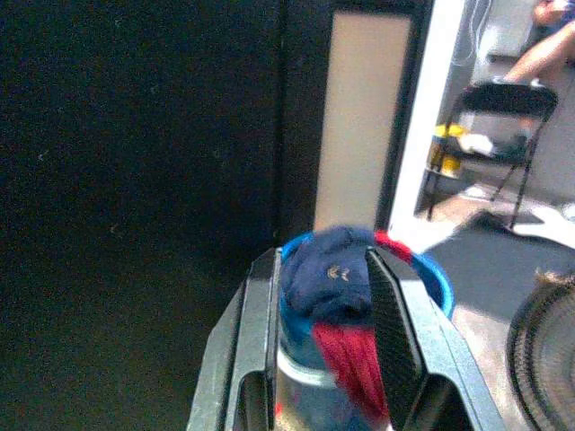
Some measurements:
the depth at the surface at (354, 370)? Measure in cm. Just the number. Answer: 43.5
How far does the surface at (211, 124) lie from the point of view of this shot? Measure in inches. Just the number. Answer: 20.2
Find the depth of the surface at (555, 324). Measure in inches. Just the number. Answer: 22.3
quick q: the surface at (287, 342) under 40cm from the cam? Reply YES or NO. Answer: NO
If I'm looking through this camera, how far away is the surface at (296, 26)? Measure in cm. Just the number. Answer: 57.1
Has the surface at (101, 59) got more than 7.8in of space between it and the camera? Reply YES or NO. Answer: YES
